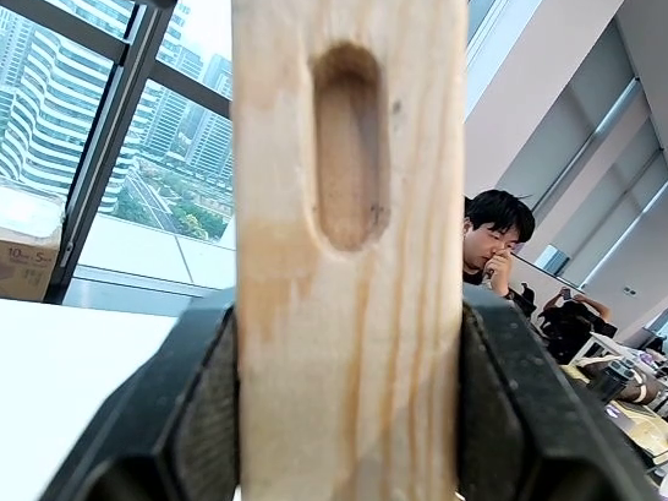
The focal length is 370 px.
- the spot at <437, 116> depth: 7 cm
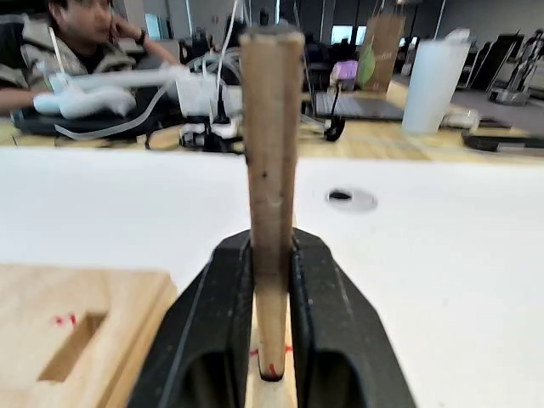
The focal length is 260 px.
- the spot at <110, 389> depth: 11 cm
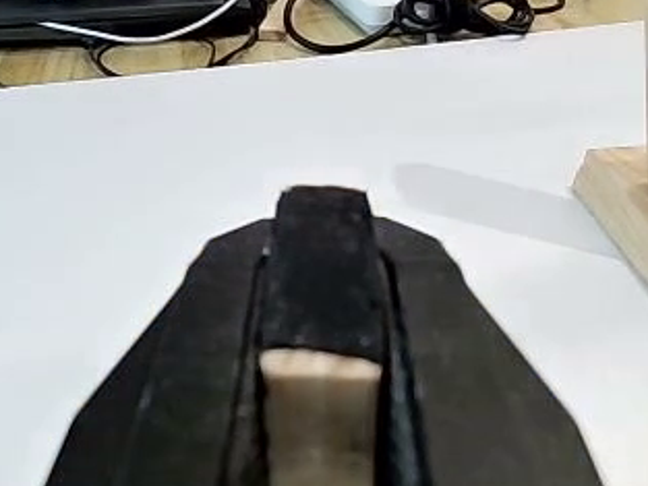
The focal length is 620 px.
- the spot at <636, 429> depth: 22 cm
